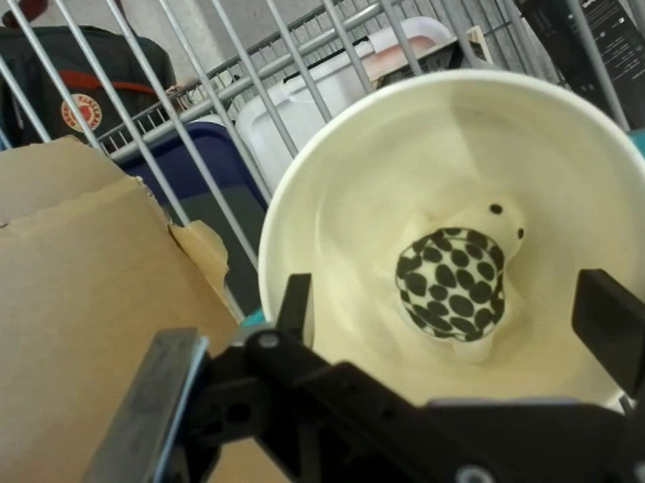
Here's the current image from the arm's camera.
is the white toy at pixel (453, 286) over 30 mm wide Yes.
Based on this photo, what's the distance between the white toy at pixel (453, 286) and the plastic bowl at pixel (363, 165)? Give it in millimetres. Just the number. 63
